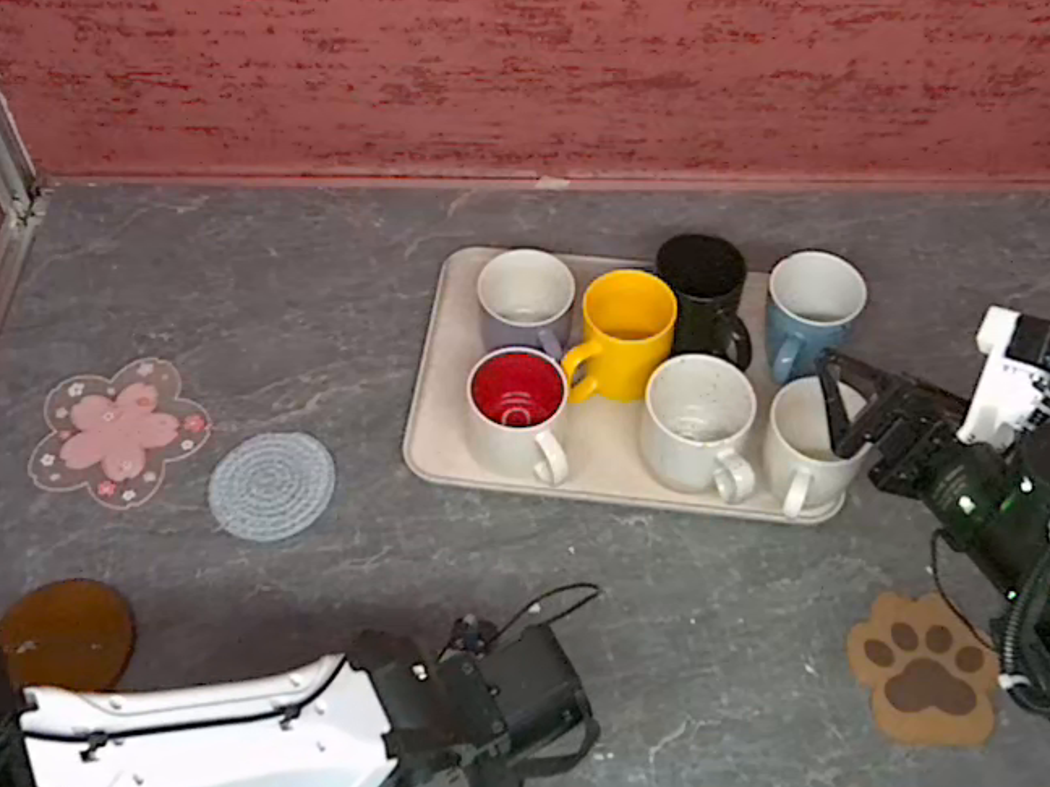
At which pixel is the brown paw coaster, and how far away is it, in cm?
(927, 671), 89.8 cm
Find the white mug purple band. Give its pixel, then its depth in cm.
(524, 297), 109.5 cm
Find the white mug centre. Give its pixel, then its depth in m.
(697, 415), 1.026 m
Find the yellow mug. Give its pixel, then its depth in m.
(631, 313), 1.056 m
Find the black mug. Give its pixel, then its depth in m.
(704, 271), 1.054 m
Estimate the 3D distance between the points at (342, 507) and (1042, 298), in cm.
70.3
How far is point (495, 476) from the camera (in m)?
1.006
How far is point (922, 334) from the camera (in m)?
1.121
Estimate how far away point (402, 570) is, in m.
0.973
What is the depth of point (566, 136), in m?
1.222
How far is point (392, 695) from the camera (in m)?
0.595
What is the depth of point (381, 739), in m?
0.567
